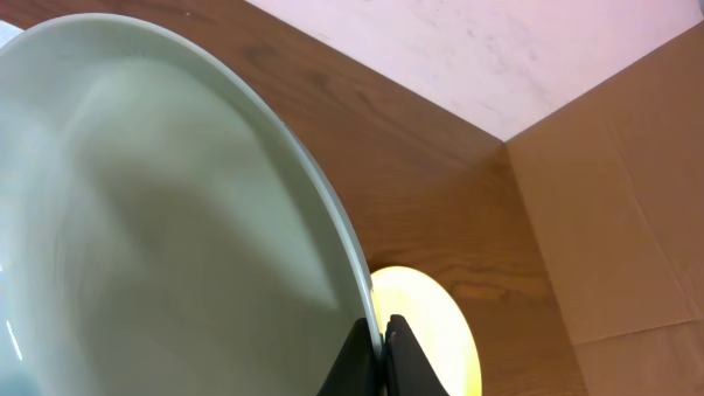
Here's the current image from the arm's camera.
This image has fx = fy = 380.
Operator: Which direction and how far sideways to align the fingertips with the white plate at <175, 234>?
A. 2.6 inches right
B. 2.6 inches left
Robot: B
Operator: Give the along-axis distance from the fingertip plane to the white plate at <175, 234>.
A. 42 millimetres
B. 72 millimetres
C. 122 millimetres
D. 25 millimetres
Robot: A
